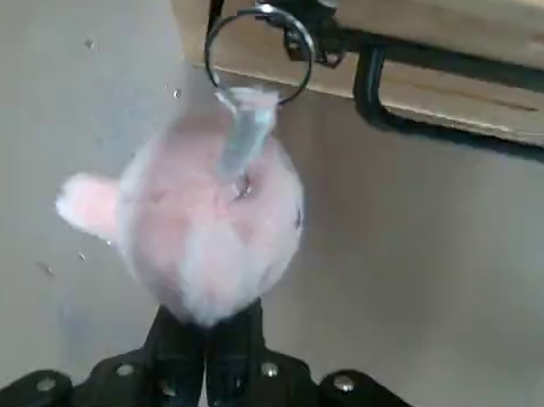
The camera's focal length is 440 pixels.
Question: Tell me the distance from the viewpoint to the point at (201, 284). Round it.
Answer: 13 centimetres

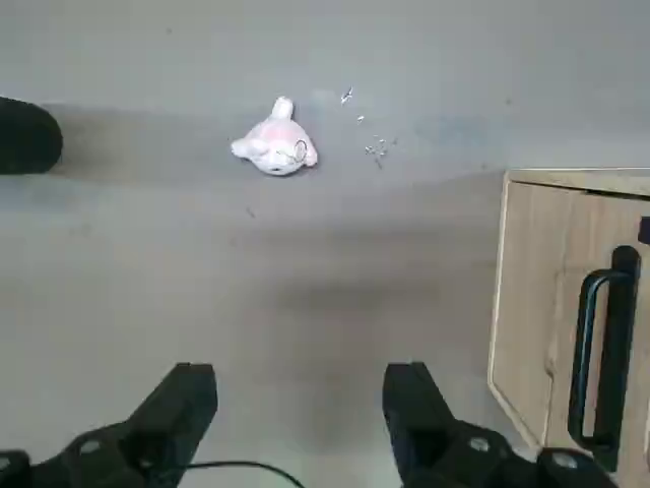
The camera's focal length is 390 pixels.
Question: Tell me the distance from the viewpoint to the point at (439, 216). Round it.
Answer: 57 centimetres

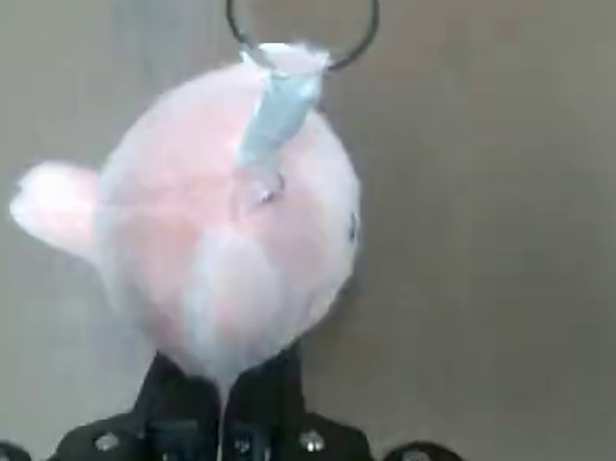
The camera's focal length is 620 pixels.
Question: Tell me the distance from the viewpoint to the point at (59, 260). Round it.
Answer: 35 centimetres

